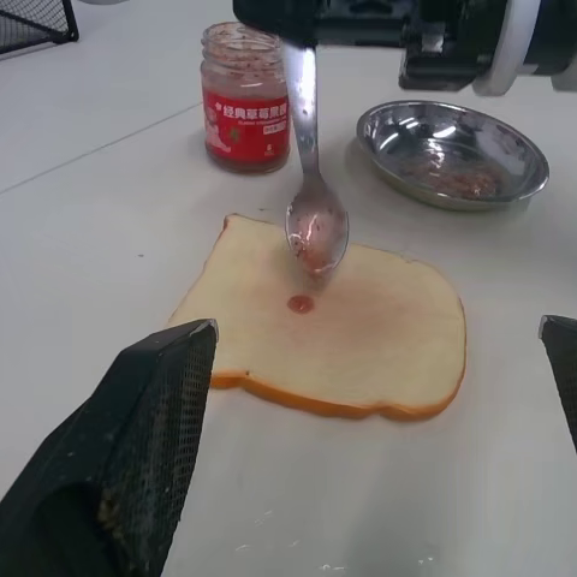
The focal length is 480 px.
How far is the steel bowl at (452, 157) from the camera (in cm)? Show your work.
Physical size: about 13.3 cm
Edges: (357, 134), (546, 181)
Size in pixels = sqrt((546 - 357)^2 + (181 - 134)^2) = 195 px
Distance from the camera = focal length * physical size / size in pixels = 480 * 13.3 / 195 = 32.7 cm
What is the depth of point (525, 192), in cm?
30.8
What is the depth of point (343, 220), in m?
0.22
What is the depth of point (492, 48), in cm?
17.5
